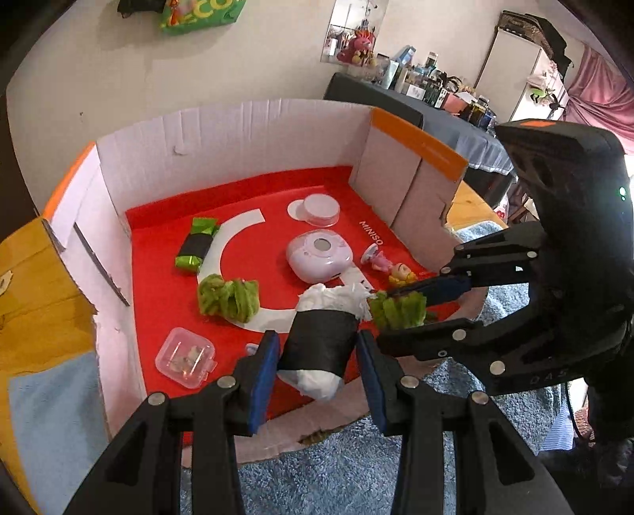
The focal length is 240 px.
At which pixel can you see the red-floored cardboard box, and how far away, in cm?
(238, 131), 17.9 cm

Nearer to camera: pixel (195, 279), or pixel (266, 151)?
pixel (195, 279)

